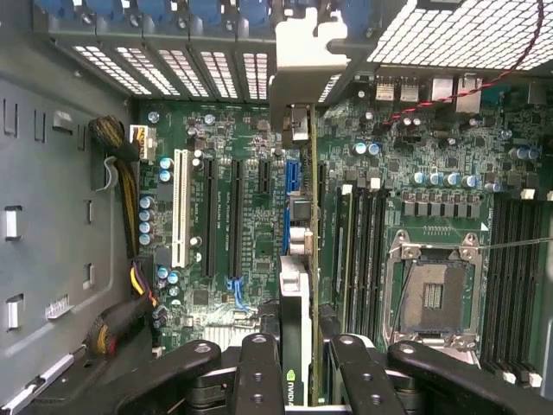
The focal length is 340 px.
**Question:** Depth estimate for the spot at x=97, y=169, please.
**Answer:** Around 206 millimetres.

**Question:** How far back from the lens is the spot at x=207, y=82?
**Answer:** Its depth is about 209 millimetres.

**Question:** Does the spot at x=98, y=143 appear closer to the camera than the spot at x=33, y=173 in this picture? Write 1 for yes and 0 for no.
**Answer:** 0

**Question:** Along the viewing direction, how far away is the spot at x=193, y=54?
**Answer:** Its depth is about 165 millimetres.

